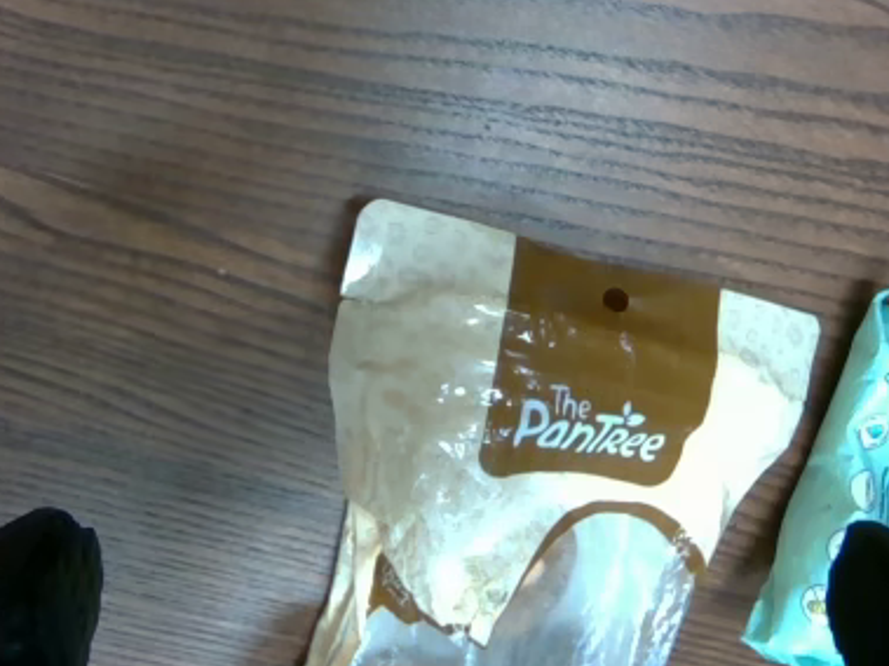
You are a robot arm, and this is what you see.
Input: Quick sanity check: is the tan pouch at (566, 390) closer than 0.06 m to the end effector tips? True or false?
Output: false
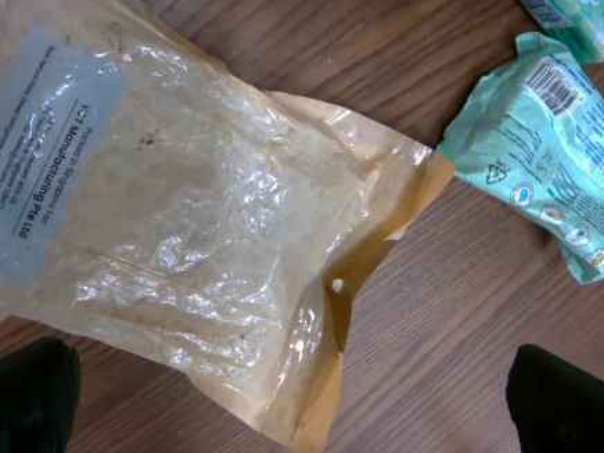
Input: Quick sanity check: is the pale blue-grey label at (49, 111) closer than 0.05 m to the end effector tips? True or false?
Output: false
